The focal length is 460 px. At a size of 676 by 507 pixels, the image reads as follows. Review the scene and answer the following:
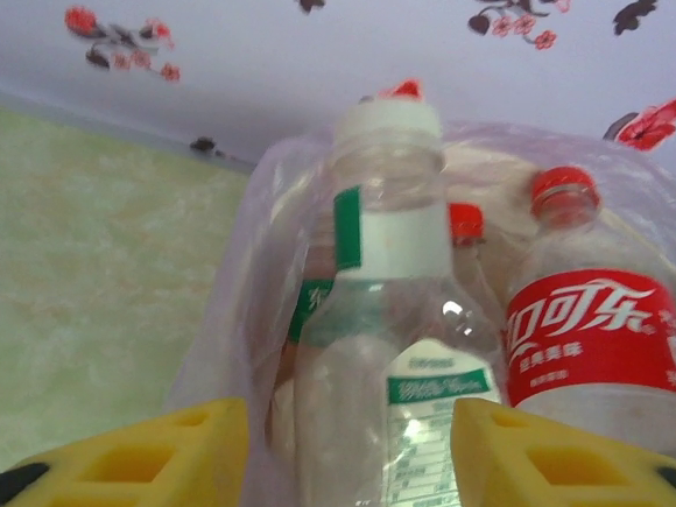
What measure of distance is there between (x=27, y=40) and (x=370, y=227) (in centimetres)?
51.0

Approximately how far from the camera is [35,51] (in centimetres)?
48.0

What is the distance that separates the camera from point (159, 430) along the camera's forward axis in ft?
0.245

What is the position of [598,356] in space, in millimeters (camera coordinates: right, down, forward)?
(84, 33, 146)

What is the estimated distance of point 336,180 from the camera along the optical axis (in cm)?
16.3

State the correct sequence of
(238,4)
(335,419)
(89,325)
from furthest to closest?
(238,4), (89,325), (335,419)

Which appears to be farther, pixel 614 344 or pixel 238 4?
pixel 238 4

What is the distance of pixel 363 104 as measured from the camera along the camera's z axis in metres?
0.155

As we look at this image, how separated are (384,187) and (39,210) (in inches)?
16.38

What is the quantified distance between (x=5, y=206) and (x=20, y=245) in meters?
0.046

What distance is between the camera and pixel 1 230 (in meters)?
0.413

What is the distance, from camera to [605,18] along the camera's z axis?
0.467 metres

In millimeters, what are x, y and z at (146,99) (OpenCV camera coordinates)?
(-223, -179, 530)

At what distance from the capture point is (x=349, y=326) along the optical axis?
141 millimetres

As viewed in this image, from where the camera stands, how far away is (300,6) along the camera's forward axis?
45.2 centimetres

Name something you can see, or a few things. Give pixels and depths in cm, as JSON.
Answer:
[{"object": "upright green-labelled bottle", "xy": [379, 356], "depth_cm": 13.1}]

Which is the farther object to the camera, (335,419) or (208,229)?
(208,229)

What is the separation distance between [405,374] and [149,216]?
1.391ft
